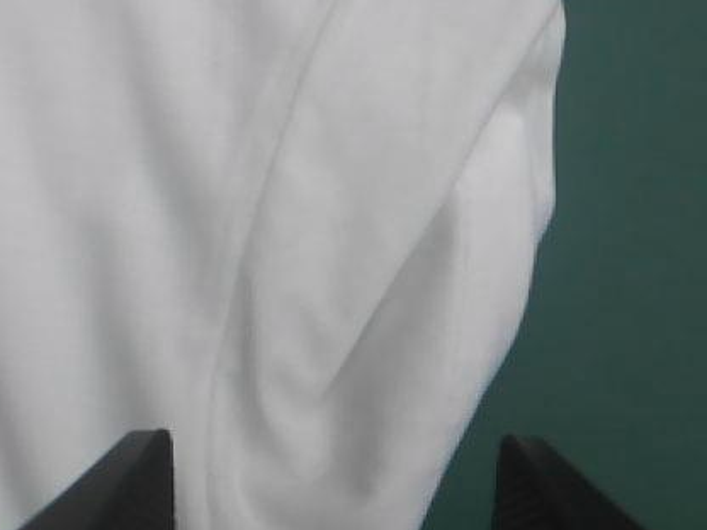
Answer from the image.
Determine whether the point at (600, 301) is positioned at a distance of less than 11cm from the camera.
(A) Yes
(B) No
(B) No
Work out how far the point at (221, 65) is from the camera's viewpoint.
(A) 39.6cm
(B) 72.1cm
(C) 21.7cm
(C) 21.7cm
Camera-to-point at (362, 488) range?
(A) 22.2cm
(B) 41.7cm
(A) 22.2cm
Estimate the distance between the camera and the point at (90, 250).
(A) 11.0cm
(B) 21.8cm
(B) 21.8cm
